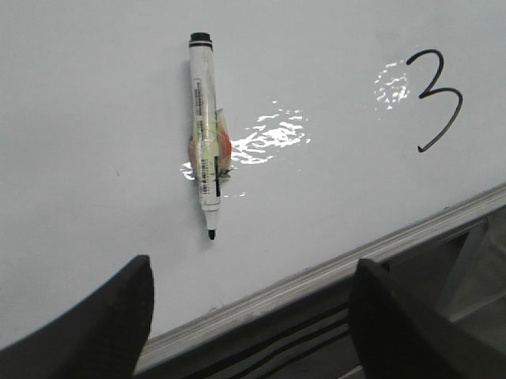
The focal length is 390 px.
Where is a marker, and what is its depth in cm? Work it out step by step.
Location: (206, 170)
Endpoints: (201, 32), (208, 233)
Apparent span = sqrt((208 - 201)^2 + (233 - 32)^2) = 201 px
Real span ≈ 13.3 cm
Distance = focal length * real span / apparent span = 390 * 13.3 / 201 = 25.8 cm
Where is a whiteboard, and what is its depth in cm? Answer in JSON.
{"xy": [330, 175], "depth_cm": 30.6}
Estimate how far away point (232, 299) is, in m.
0.30
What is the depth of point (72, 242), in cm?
26.7
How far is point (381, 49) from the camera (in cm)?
30.5
